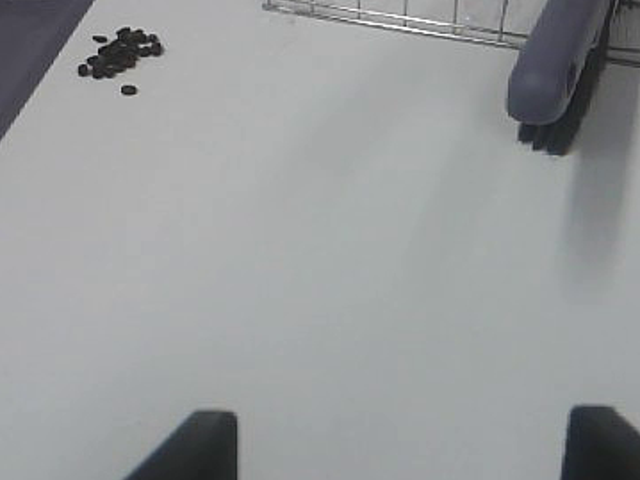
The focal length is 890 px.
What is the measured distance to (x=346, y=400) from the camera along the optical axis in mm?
429

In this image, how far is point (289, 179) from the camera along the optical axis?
54.3 cm

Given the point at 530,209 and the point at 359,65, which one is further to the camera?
the point at 359,65

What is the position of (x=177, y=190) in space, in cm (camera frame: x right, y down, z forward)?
(-8.4, -3.0, 54.1)

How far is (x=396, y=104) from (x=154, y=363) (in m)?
0.246

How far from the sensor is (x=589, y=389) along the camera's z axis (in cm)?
42.5

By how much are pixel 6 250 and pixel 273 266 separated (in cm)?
14.8

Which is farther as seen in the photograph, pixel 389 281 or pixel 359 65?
pixel 359 65

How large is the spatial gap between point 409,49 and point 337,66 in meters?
0.056

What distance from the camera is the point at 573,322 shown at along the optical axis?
1.491 ft

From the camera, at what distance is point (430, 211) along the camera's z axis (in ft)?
1.699

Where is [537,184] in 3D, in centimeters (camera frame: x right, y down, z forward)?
(13.1, -3.3, 53.0)

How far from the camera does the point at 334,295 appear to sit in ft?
1.560

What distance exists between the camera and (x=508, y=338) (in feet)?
1.475

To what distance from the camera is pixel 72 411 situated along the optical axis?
434 millimetres

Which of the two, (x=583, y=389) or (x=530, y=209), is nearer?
(x=583, y=389)

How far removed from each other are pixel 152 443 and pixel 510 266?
208 millimetres

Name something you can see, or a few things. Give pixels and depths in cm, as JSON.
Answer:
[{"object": "brush", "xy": [573, 11], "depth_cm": 44.5}]
